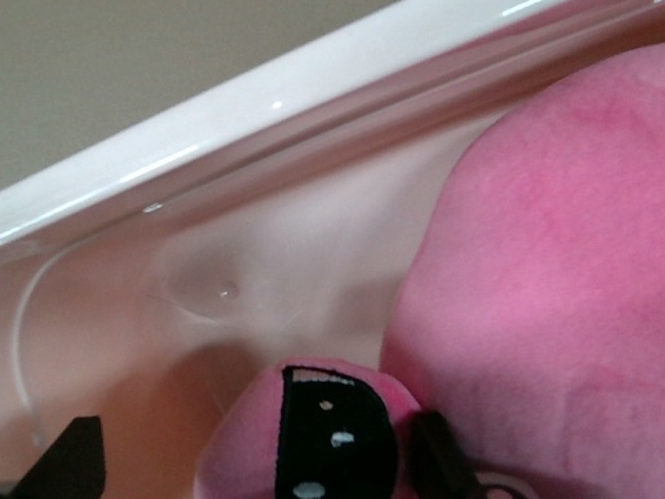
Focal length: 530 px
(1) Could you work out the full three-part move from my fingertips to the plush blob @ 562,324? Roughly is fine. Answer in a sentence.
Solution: Relative to the jaws and in their own frame, the plush blob @ 562,324 is 81 millimeters right, 38 millimeters up and 21 millimeters back.
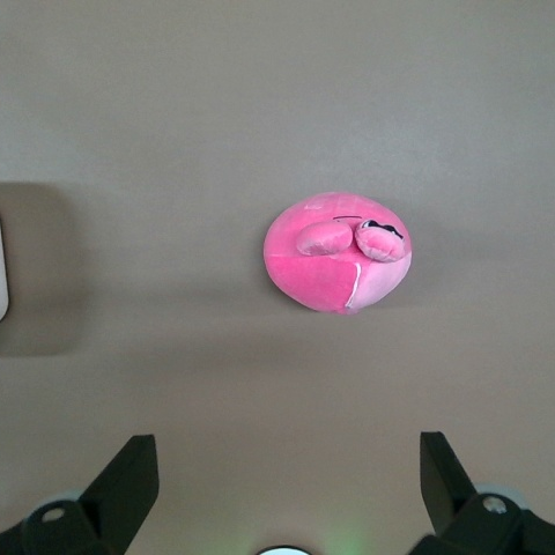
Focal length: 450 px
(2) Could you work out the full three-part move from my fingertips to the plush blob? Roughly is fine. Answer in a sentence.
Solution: Relative to the jaws and in their own frame, the plush blob is 33 millimeters right, 55 millimeters up and 313 millimeters forward.
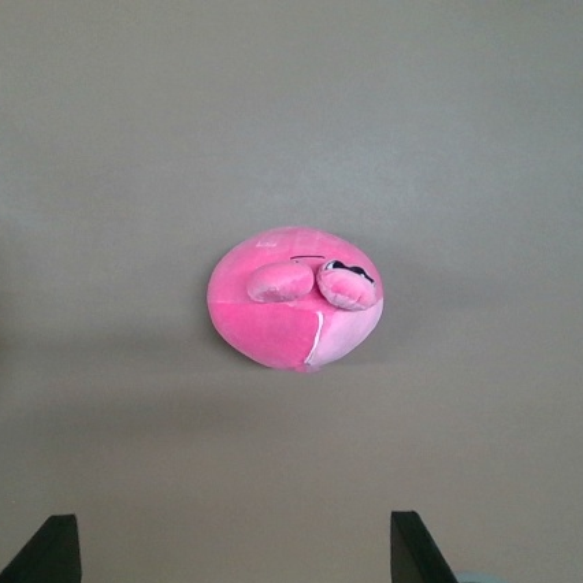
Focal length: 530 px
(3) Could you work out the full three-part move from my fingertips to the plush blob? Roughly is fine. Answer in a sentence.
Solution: Relative to the jaws and in their own frame, the plush blob is 36 millimeters right, 57 millimeters up and 308 millimeters forward.
